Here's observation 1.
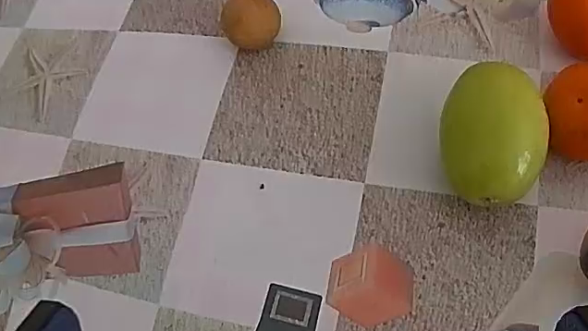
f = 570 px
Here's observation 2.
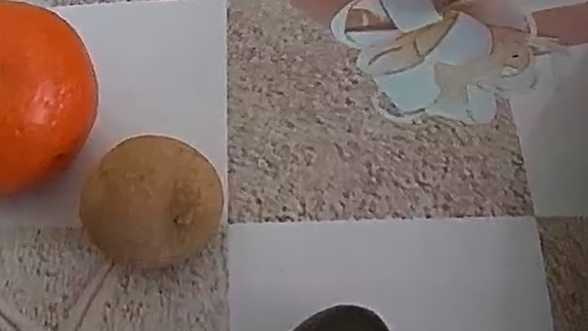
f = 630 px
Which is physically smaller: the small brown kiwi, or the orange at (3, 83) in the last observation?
the small brown kiwi
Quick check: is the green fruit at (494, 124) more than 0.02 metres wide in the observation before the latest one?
yes
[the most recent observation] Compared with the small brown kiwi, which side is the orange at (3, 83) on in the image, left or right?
left
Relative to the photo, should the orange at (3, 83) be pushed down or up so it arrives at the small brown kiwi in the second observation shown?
down
